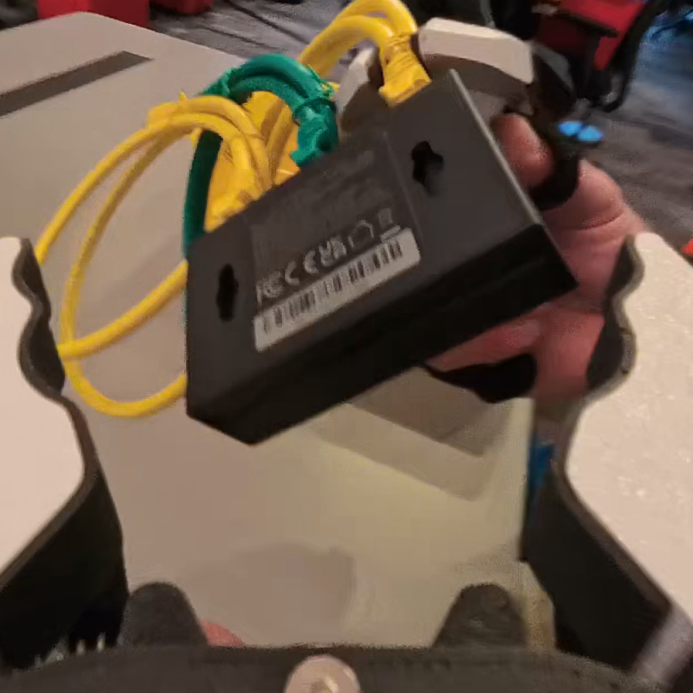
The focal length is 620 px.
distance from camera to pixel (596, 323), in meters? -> 0.27 m
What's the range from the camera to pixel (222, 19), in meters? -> 3.36 m
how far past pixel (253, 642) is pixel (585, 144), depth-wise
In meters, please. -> 2.71 m
